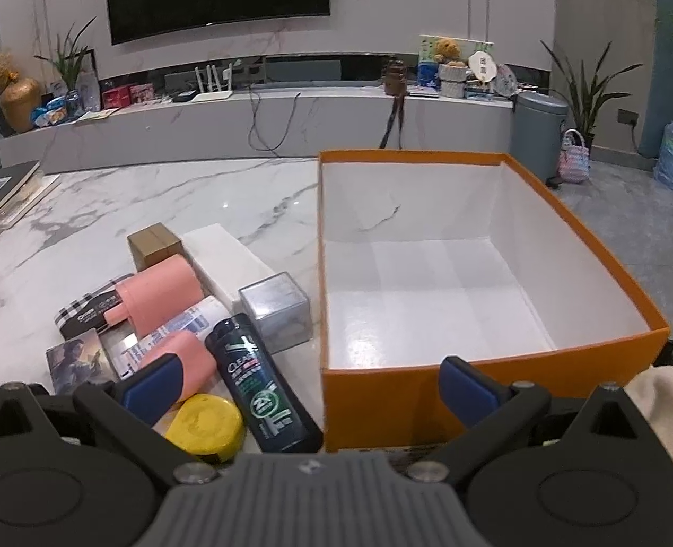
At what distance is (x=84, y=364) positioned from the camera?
11.08 inches

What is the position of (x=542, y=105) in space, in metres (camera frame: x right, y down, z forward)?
(0.884, -0.700, 1.423)

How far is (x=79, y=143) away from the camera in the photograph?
1828 mm

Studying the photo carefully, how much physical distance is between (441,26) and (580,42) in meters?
0.803

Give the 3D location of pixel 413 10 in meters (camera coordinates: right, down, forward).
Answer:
(0.393, -1.271, 1.608)

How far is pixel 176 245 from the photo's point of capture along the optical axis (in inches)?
14.67

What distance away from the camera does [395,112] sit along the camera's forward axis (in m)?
1.713

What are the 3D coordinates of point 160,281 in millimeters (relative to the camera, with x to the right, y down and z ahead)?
(-157, 8, 333)

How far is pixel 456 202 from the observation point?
17.40 inches

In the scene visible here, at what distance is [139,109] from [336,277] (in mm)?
1905

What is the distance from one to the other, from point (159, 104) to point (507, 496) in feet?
7.093

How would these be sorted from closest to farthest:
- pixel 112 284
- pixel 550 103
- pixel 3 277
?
pixel 112 284
pixel 3 277
pixel 550 103

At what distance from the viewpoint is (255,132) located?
1792 mm

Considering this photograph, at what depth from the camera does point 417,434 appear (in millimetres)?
211

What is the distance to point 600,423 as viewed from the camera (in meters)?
0.067

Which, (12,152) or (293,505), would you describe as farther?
(12,152)

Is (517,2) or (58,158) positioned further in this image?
(58,158)

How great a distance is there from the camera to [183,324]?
0.325 metres

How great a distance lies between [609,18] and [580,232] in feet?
7.299

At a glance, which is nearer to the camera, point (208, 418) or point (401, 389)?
point (401, 389)

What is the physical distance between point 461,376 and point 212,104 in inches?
75.23

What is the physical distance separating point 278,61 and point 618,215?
1808 millimetres

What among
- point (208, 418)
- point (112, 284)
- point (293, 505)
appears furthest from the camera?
point (112, 284)
